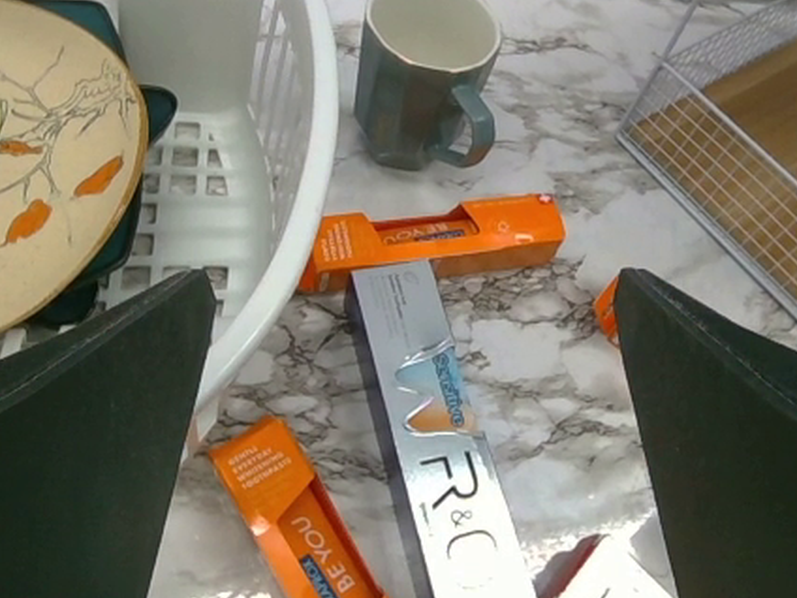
Looking at the image, is the silver box at [453, 510] situated on the gripper's left or right? Answer in a sentence.
=> For alignment with the silver box at [453, 510], the direction of travel is right.
The silver box at [453, 510]: still ahead of the fingertips after they advance 1.6 centimetres in the direction they face?
=> yes
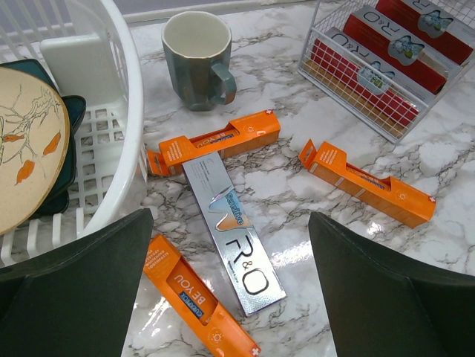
Looking at the image, is the silver box at [257, 286] situated on the gripper's left or right? Answer in a sentence.
=> For alignment with the silver box at [257, 286], the direction of travel is right.
The orange box at [391, 196]: still ahead of the fingertips after they advance 6 centimetres in the direction they face?
=> yes
